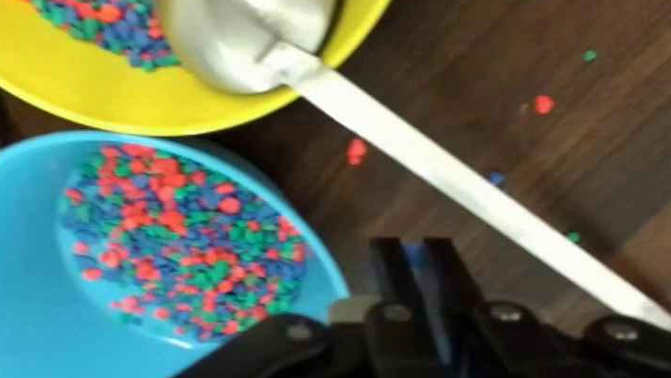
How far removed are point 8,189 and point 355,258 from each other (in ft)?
0.514

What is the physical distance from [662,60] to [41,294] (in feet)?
0.935

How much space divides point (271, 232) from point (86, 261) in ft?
0.323

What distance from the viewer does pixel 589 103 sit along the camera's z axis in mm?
283

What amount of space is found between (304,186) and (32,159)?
0.379 feet

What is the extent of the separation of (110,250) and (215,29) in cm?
16.2

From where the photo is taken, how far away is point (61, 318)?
0.330m

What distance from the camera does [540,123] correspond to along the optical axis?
28.9cm

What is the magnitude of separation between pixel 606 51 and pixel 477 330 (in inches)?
7.19

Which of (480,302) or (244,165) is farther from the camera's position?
(244,165)

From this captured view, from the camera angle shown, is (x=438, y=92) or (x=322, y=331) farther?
(x=438, y=92)

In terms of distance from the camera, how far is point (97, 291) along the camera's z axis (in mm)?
344

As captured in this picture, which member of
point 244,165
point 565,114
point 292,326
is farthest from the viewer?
point 565,114

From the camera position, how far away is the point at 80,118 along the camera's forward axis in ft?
0.747

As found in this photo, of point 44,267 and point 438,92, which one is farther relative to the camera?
point 44,267

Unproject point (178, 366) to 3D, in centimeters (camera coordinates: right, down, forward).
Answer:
(-8.1, 9.1, 35.1)

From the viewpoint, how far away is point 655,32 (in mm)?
268

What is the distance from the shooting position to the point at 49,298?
326mm

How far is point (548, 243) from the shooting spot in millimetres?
272

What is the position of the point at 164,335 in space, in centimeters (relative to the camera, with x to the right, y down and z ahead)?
(-9.0, 7.7, 35.6)

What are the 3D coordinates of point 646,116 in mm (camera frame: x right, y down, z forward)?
(122, -28, 285)

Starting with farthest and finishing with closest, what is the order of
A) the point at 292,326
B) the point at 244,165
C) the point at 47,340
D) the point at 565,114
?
the point at 47,340, the point at 565,114, the point at 244,165, the point at 292,326

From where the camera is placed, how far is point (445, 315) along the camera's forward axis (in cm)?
14.2
